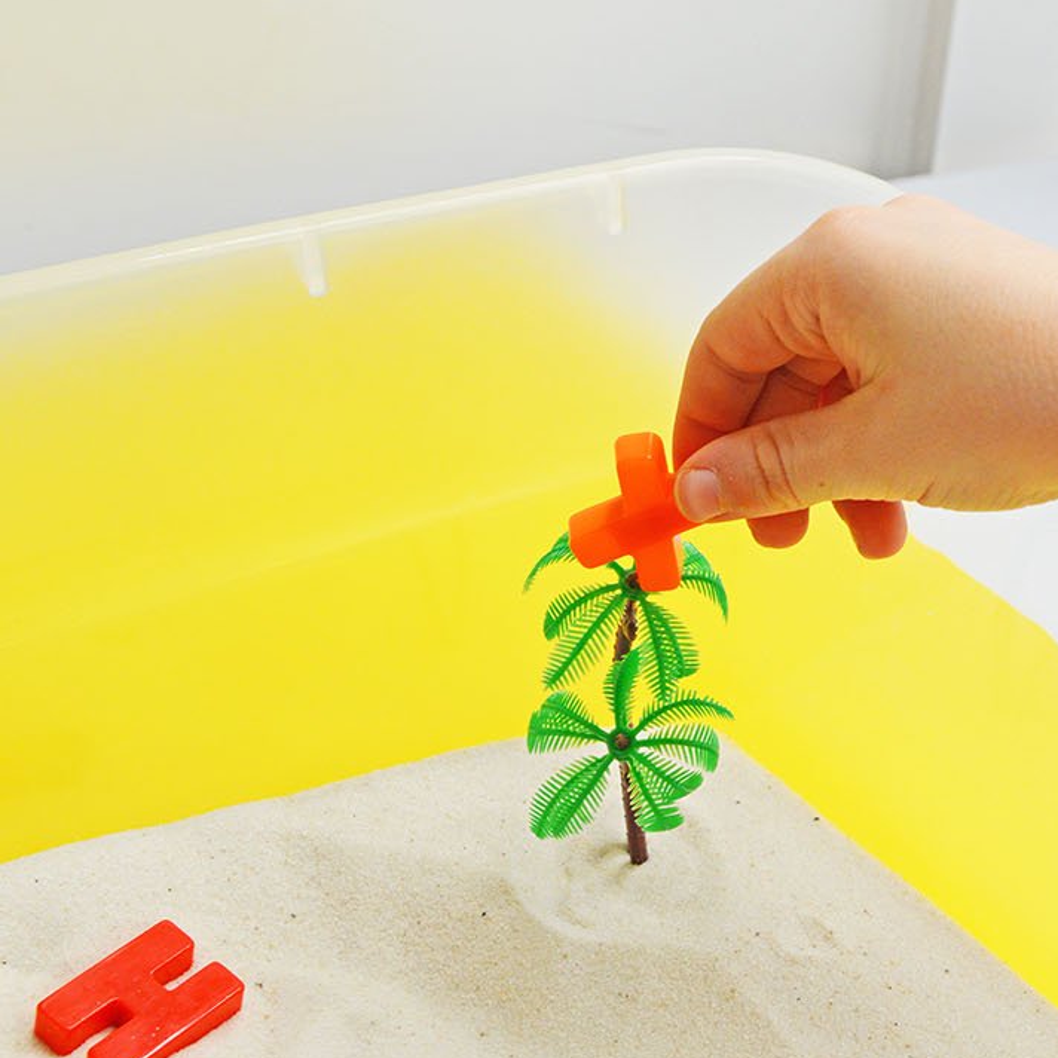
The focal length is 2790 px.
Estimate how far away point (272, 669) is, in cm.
59.1
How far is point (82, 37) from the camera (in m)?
0.618
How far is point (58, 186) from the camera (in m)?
0.633
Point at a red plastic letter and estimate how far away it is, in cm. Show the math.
Position in the image: (137, 1008)
Endpoints: (49, 1048), (226, 968)
Span in pixels = sqrt((226 - 49)^2 + (1048 - 968)^2) = 194 px
Physical span: about 3.6 cm
Distance = focal length * physical span / span in pixels = 2790 * 3.6 / 194 = 51.8 cm
